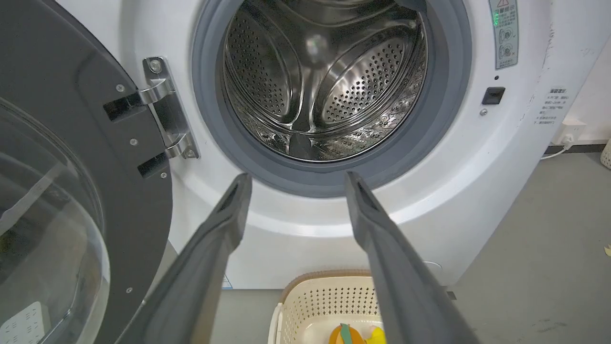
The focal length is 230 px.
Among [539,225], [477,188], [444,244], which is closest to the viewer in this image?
[477,188]

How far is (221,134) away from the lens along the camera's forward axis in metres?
0.326

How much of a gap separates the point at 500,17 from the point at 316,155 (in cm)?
32.1

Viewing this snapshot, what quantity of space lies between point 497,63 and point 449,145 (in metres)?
0.114

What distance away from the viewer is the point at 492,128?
30.7 cm

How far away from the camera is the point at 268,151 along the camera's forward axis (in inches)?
16.98

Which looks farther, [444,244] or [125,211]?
[444,244]

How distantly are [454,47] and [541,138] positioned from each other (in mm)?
182

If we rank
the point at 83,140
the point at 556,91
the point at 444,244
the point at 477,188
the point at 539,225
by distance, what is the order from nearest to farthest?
1. the point at 83,140
2. the point at 556,91
3. the point at 477,188
4. the point at 444,244
5. the point at 539,225

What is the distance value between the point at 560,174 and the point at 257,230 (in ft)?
3.692

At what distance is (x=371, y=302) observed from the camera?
49.9 centimetres

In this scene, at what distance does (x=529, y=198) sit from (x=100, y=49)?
43.95 inches

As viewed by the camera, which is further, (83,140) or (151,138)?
(151,138)

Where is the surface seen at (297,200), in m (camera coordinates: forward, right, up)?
(0.402, -0.007, -0.060)

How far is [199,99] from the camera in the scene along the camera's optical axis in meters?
0.298

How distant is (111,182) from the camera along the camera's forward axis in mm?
244

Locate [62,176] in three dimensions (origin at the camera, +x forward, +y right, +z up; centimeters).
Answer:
(21.0, -22.2, -1.0)

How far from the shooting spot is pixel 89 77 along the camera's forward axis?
0.675ft

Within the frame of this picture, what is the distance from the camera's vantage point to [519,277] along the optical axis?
558 millimetres

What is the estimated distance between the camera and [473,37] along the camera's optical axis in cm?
24.8

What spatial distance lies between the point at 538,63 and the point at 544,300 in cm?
59.2

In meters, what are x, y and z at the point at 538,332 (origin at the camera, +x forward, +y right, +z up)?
(0.461, 0.511, -0.358)
